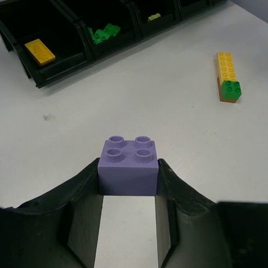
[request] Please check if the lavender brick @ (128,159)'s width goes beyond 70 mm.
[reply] no
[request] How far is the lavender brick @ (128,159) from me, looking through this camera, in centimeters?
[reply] 11.8 cm
